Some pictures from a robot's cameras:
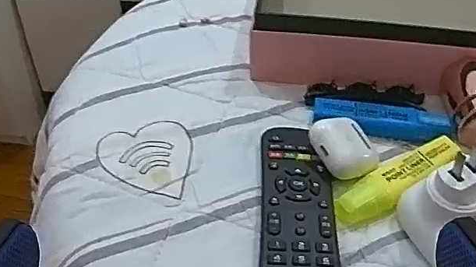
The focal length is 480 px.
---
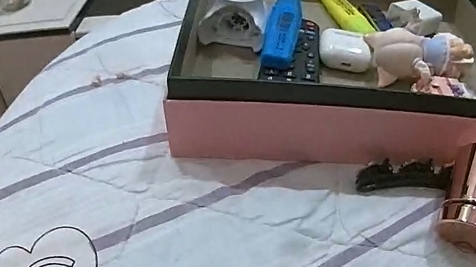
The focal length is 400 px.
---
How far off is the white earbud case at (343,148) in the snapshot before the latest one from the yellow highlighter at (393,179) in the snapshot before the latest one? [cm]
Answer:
3.7
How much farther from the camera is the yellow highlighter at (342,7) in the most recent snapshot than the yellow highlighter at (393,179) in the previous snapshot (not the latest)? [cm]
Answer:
7.3
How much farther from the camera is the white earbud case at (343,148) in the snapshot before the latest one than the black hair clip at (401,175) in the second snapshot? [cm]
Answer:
4.7
